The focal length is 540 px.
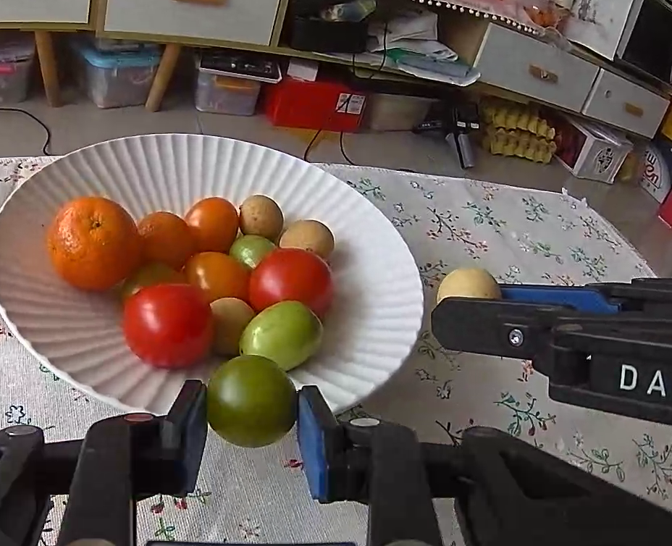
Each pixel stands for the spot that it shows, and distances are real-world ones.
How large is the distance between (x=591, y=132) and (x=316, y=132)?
3.127 feet

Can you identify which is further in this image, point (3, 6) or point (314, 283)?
point (3, 6)

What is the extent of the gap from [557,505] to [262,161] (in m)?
0.284

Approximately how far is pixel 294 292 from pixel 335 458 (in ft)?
0.440

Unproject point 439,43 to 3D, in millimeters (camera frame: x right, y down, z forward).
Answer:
(276, -575, 1265)

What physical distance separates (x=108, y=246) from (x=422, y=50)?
46.24 inches

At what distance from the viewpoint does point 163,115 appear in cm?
110.7

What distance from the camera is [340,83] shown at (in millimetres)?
1207

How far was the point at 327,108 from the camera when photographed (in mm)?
1231

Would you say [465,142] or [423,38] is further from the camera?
[465,142]

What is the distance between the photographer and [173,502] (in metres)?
0.187

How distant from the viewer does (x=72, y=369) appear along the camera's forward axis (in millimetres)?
171

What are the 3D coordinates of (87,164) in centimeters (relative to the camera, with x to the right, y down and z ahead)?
(-13.6, -6.1, 27.3)

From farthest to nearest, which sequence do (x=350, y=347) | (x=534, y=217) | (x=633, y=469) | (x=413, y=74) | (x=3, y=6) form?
1. (x=413, y=74)
2. (x=3, y=6)
3. (x=534, y=217)
4. (x=633, y=469)
5. (x=350, y=347)

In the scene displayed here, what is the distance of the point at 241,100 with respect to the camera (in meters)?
1.175

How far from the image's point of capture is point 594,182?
1.688 m

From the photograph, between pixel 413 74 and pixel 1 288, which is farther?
pixel 413 74

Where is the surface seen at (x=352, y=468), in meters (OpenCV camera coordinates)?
(0.004, 0.039, 0.104)

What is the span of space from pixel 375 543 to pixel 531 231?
0.431 meters

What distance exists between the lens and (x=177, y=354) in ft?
0.633

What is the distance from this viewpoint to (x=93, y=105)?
3.482 feet

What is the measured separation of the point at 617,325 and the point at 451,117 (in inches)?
51.87

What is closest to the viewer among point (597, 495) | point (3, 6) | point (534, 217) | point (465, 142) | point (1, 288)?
point (597, 495)
